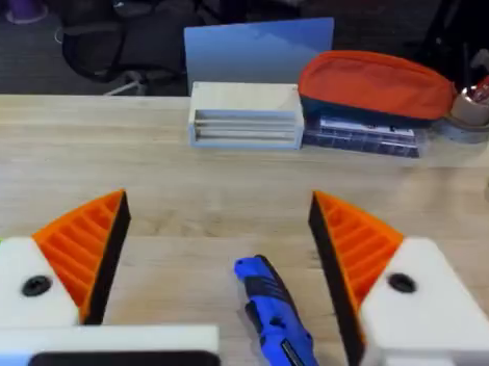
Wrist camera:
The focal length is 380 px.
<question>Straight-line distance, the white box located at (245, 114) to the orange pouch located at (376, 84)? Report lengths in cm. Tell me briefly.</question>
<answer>It comes to 20.7 cm.</answer>
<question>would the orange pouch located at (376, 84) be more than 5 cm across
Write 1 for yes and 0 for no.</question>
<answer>1</answer>
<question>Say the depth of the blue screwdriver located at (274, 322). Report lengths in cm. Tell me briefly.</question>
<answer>About 41.3 cm from the camera.</answer>
